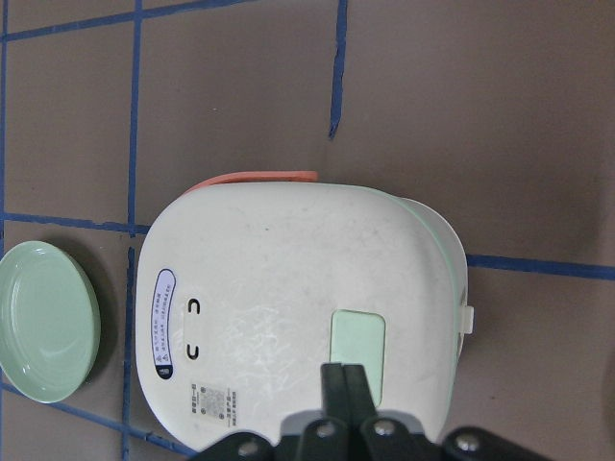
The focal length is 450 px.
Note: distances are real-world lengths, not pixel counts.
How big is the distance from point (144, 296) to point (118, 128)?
322 mm

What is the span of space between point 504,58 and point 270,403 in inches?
12.05

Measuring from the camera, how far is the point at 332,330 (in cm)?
21.4

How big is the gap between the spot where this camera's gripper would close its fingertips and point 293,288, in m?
0.070

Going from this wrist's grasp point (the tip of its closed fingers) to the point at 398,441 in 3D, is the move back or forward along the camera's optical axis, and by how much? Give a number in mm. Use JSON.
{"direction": "back", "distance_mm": 52}

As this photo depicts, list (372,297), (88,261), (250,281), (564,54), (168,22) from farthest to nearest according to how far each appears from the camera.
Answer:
(88,261) > (168,22) > (564,54) > (250,281) > (372,297)

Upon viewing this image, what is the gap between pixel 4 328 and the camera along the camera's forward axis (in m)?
0.598

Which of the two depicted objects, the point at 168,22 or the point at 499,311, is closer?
the point at 499,311

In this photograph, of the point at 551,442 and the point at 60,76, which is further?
the point at 60,76

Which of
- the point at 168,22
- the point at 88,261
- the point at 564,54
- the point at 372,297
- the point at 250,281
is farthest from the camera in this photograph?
the point at 88,261

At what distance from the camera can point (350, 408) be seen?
126 mm

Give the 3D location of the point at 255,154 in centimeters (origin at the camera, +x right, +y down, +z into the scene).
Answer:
(-5.4, -7.6, 44.3)

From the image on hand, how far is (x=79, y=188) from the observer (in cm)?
54.6

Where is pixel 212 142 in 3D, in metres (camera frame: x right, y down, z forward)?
(-0.100, -0.091, 0.463)

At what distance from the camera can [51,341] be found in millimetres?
572

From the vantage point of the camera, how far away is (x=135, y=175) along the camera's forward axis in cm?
50.8

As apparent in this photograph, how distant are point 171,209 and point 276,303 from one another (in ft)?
0.285

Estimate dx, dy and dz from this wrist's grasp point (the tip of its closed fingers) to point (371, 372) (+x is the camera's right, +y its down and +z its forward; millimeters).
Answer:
(17, 8, 48)

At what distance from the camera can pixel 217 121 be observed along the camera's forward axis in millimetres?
459

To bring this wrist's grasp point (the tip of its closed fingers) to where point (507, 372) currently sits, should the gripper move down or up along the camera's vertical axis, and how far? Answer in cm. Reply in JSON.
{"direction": "down", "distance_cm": 5.5}

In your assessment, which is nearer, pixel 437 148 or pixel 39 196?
pixel 437 148

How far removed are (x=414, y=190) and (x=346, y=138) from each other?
7.8 centimetres

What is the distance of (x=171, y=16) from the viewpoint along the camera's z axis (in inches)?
18.84

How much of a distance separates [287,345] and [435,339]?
0.071 meters

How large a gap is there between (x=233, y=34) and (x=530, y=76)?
27.9 cm

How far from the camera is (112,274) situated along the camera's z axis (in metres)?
0.529

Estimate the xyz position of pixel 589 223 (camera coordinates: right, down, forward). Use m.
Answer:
(0.206, -0.005, 0.328)
